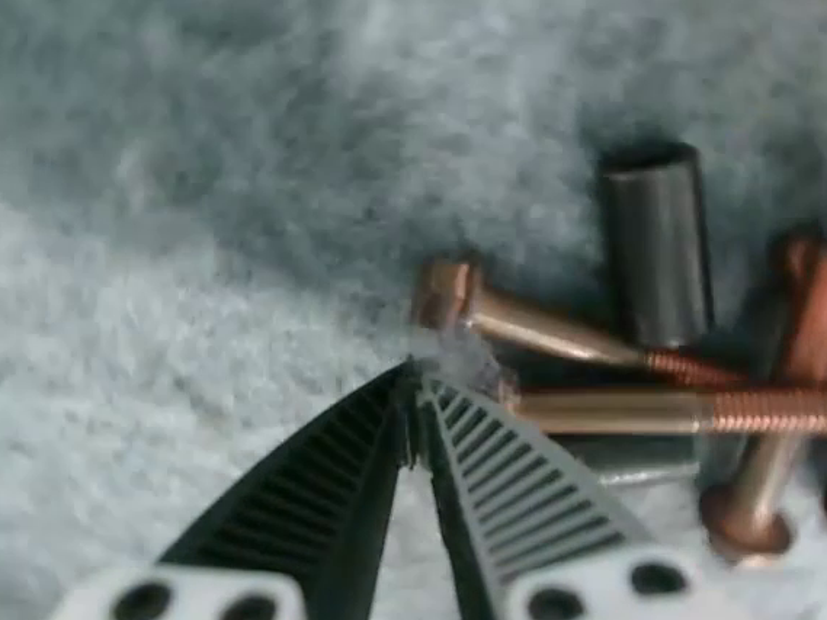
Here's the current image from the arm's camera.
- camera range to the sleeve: 5 inches
